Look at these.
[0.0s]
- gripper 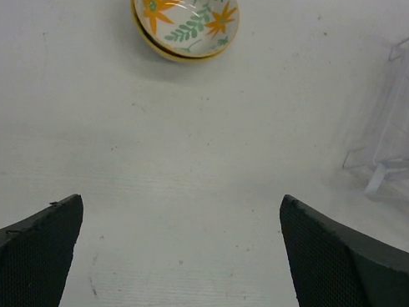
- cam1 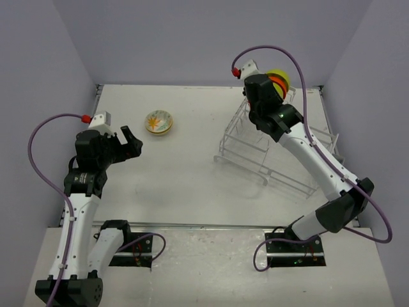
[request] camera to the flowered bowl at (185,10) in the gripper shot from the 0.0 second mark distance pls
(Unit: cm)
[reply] Around 40.5 cm
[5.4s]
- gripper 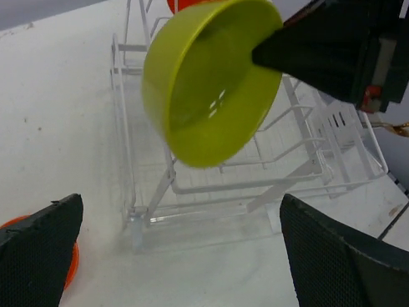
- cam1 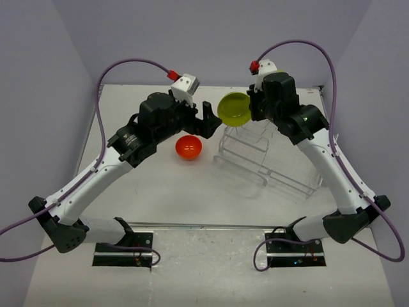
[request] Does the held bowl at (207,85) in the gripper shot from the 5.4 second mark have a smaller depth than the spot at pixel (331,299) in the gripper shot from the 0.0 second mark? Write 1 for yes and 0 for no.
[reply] 0
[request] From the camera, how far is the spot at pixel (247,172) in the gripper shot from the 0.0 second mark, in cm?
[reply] Around 41.8 cm
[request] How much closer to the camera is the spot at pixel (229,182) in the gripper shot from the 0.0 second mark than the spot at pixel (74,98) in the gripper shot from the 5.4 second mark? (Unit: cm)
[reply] 14.7 cm
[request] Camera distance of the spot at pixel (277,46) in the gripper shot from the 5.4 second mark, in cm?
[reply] Around 23.5 cm
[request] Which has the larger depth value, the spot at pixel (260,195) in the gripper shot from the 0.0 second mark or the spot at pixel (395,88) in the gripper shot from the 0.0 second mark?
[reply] The spot at pixel (395,88) in the gripper shot from the 0.0 second mark
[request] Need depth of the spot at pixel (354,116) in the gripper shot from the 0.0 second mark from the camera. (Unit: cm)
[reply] Around 50.1 cm
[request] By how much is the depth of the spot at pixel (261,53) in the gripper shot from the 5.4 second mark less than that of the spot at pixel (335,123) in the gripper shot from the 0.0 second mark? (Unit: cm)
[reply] 23.7 cm
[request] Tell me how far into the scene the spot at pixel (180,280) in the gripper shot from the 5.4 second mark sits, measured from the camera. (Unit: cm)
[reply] Around 47.6 cm
